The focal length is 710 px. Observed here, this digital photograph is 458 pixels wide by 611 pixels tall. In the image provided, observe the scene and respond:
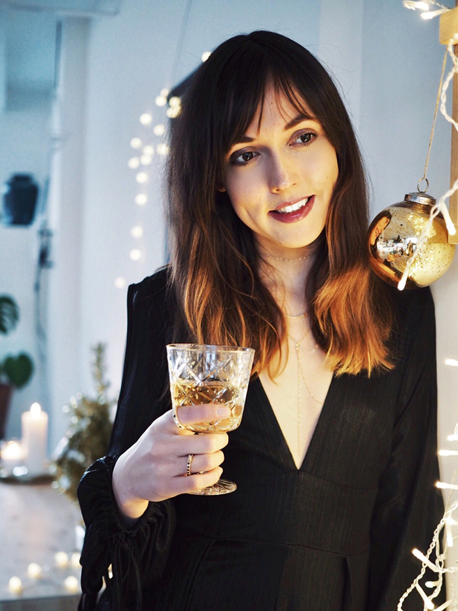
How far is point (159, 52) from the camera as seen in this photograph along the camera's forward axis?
106 inches

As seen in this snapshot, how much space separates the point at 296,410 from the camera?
1.19 m

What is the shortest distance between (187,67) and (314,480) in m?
1.64

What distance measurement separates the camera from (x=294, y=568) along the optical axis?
111 centimetres

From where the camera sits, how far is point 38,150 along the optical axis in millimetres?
4262

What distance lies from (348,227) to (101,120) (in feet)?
8.91

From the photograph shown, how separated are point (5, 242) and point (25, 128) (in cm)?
70

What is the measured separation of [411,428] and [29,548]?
1.29m

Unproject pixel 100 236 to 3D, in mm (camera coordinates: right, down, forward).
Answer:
(-651, -351, 3570)

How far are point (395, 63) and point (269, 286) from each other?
17.8 inches

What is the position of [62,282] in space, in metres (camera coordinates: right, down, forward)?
(-0.97, -0.13, 4.11)

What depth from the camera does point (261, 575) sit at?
1.11 metres

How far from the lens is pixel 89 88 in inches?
157

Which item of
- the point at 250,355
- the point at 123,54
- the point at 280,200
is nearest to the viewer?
the point at 250,355

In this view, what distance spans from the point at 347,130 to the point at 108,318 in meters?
2.31

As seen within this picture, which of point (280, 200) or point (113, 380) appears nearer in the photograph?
point (280, 200)

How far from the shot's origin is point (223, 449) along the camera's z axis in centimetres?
119

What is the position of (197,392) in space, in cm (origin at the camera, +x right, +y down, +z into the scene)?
(-4, 11, 86)

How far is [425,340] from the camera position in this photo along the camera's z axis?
1.17 metres

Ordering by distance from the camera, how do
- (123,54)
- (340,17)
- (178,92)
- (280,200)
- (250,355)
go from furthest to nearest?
1. (123,54)
2. (178,92)
3. (340,17)
4. (280,200)
5. (250,355)

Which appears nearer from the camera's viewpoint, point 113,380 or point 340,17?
point 340,17

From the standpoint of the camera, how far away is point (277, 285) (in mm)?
1286
